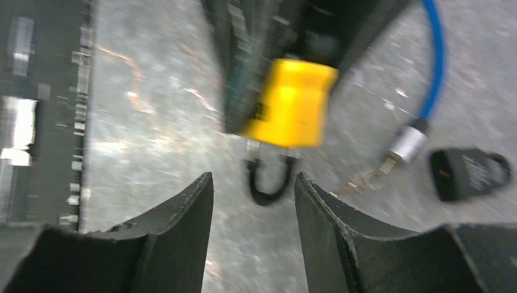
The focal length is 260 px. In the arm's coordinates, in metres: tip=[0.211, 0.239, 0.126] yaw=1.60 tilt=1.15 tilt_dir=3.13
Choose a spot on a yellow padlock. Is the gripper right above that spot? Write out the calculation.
Yellow padlock: pixel (286, 125)
Going straight down, the gripper lands at: (254, 176)
Gap right in the picture: about 0.008 m
Gap up in the picture: about 0.012 m
Picture right, in the arm's axes = (cos(yaw), sin(yaw)) = (cos(1.60), sin(1.60)) = (-0.029, 1.000)
Picture up, in the arm's axes = (-sin(yaw), cos(yaw)) = (-1.000, -0.029)
Move = gap right * picture right + gap up * picture up = 0.008 * (-0.029, 1.000) + 0.012 * (-1.000, -0.029) = (-0.012, 0.008) m
Target = tip + move = (0.211, 0.239) + (-0.012, 0.008) = (0.199, 0.247) m
Length of the move = sqrt((-0.012)^2 + 0.008^2) = 0.014 m
Lined up (within 0.02 m)? 0.014 < 0.02, so yes
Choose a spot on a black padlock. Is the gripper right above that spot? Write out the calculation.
Black padlock: pixel (462, 171)
Going straight down, the gripper lands at: (254, 176)
Gap right in the picture: about 0.216 m
Gap up in the picture: about 0.022 m
Picture right, in the arm's axes = (cos(yaw), sin(yaw)) = (cos(1.60), sin(1.60)) = (-0.029, 1.000)
Picture up, in the arm's axes = (-sin(yaw), cos(yaw)) = (-1.000, -0.029)
Move = gap right * picture right + gap up * picture up = 0.216 * (-0.029, 1.000) + 0.022 * (-1.000, -0.029) = (-0.028, 0.215) m
Target = tip + move = (0.211, 0.239) + (-0.028, 0.215) = (0.183, 0.454) m
Length of the move = sqrt((-0.028)^2 + 0.215^2) = 0.217 m
Lined up (within 0.02 m)? 0.217 >= 0.02, so no
